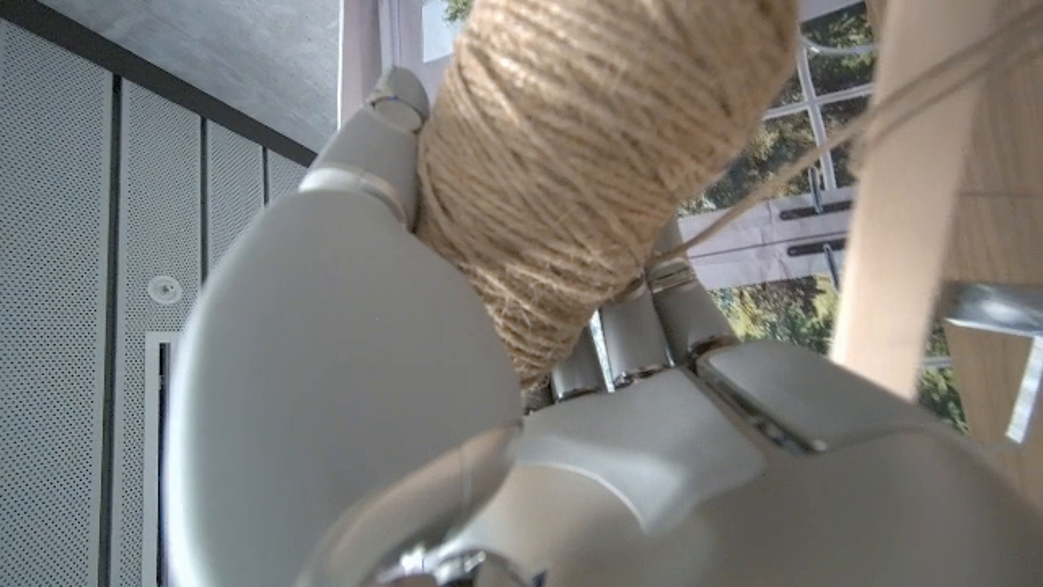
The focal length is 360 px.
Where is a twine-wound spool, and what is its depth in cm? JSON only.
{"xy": [607, 95], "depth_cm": 6.3}
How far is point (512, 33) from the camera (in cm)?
6.4
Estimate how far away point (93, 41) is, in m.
0.923
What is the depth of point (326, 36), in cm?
102.1
